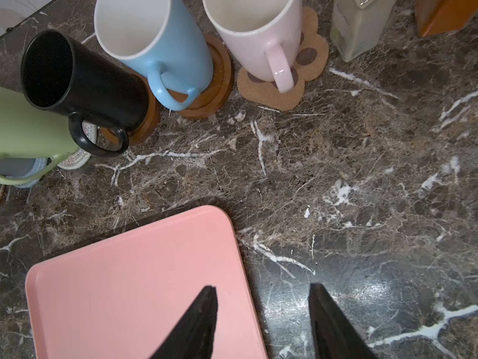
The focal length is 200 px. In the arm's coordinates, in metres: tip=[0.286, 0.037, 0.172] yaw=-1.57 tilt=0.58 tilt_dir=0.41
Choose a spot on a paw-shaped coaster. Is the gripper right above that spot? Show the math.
Paw-shaped coaster: pixel (258, 91)
Where the gripper would land: (294, 231)
Offset right in the picture ≈ -0.043 m
Offset up in the picture ≈ 0.167 m
Picture right, in the arm's axes = (cos(yaw), sin(yaw)) = (cos(-1.57), sin(-1.57)) = (0.001, -1.000)
Picture up, in the arm's axes = (-sin(yaw), cos(yaw)) = (1.000, 0.001)
Move = offset right × picture right + offset up × picture up = -0.043 × (0.001, -1.000) + 0.167 × (1.000, 0.001) = (0.167, 0.043) m
New position = tip + move = (0.286, 0.037) + (0.167, 0.043) = (0.453, 0.080) m
Distance to move = √(0.167² + 0.043²) = 0.172 m
Lined up (within 0.02 m)? 0.172 ≥ 0.02, so no
